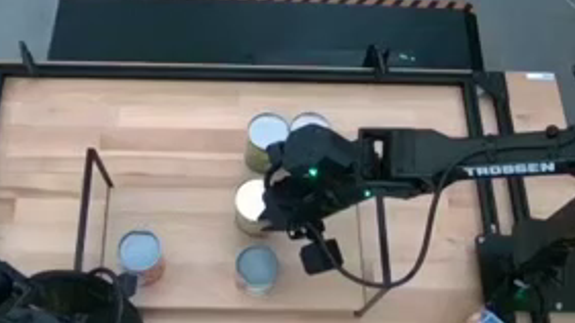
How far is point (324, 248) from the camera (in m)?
0.85
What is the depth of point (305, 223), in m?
0.80
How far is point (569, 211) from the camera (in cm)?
82.3
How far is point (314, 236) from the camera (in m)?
0.87
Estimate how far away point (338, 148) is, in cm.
74.6
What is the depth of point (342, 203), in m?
0.82
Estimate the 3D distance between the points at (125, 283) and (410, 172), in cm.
35.1
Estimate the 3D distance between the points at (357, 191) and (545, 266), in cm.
32.3
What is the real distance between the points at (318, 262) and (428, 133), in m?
0.22
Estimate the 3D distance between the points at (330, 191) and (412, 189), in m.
0.11
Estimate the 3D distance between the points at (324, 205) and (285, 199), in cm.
5.2
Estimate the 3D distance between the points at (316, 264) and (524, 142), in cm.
29.0
